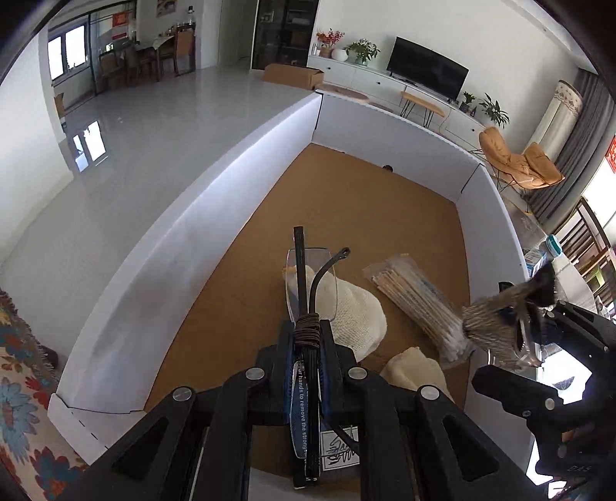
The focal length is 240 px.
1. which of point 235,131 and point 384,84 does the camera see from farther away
point 384,84
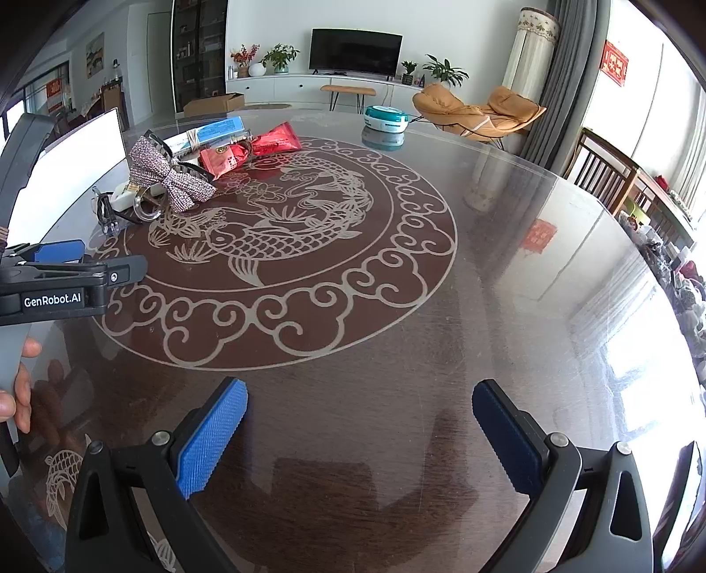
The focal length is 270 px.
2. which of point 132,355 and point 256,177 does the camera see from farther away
point 256,177
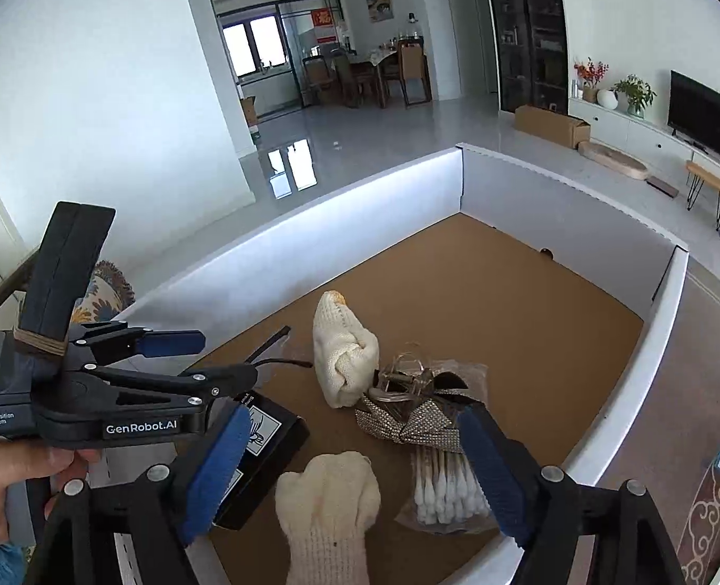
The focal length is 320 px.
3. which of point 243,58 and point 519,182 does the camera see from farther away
point 243,58
